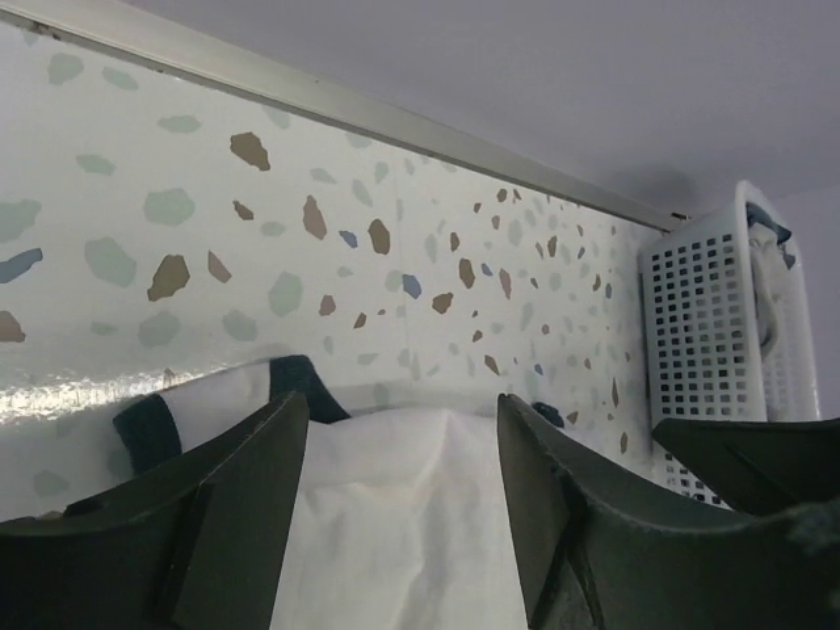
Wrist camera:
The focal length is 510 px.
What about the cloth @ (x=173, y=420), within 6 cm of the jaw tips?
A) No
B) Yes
A
